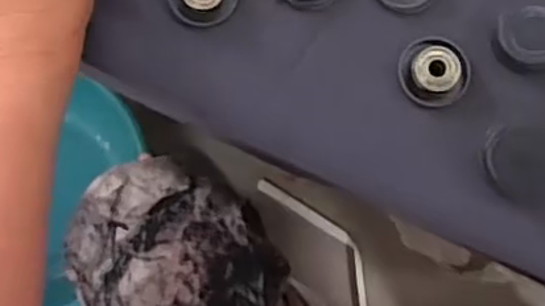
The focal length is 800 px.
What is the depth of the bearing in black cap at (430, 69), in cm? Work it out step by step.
Edges: (400, 74), (469, 74)
Real size ≈ 3.3 cm
Size in the image = 469 - 400 = 69 px
Depth = focal length × real size / size in the image = 800 × 3.3 / 69 = 38.3 cm
